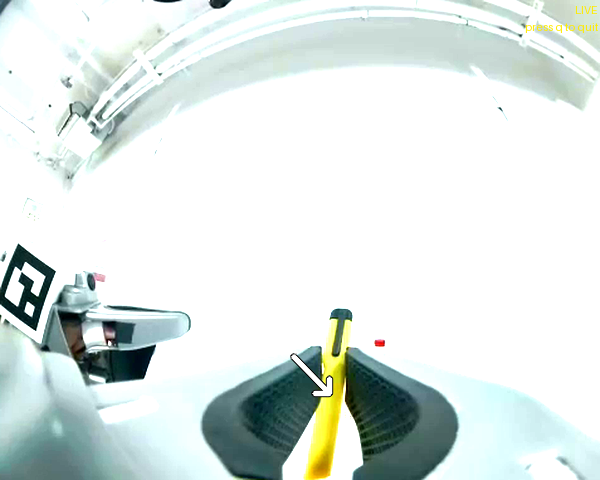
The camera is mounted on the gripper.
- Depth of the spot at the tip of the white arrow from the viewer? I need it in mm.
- 88 millimeters
